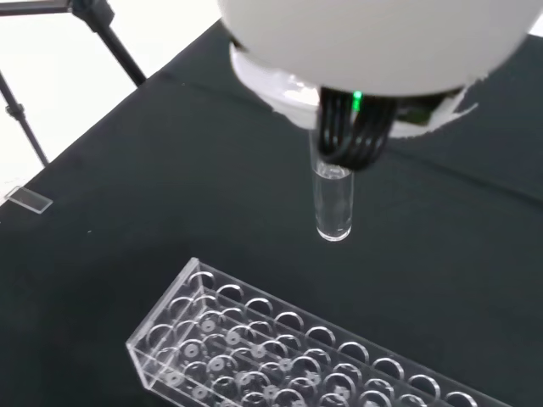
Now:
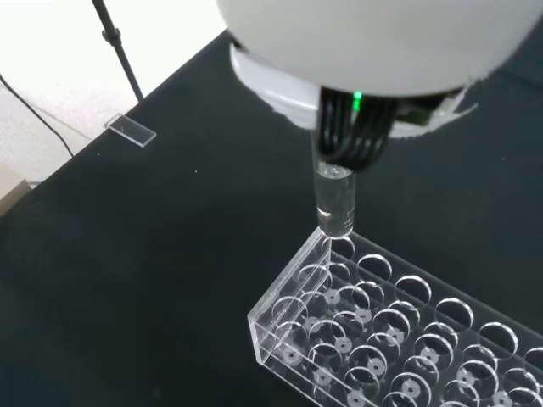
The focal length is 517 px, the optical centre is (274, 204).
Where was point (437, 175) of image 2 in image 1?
[294, 218]
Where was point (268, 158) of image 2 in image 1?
[154, 215]
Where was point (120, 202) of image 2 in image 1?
[20, 263]
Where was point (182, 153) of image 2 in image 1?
[77, 217]
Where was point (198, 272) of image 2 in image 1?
[92, 318]
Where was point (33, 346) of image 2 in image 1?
out of view
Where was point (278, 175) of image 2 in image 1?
[163, 229]
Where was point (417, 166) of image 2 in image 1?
[278, 212]
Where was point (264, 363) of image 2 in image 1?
[151, 387]
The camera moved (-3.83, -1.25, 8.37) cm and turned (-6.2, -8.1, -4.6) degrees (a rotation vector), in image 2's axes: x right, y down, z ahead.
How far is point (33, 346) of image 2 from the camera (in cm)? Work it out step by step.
Match in image 1: out of view, so can't triangulate
Estimated depth ≈ 34.7 cm
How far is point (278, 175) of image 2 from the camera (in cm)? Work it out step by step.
Match in image 1: (163, 229)
Lens distortion: small
Without the rotation = (163, 229) rotated by (6.2, 8.1, 4.6) degrees = (238, 167)
Shift in x = 238 − 278 = -40 px
Pixels from centre = 238 − 274 = -36 px
Depth = (focal length × move right − pixels from centre × move ahead) / shift = (517 × (-3.83) − (-36) × 8.37) / (-40) = (-1980.11 − (-301.32)) / (-40) = -1678.79 / (-40) = 42.0 cm
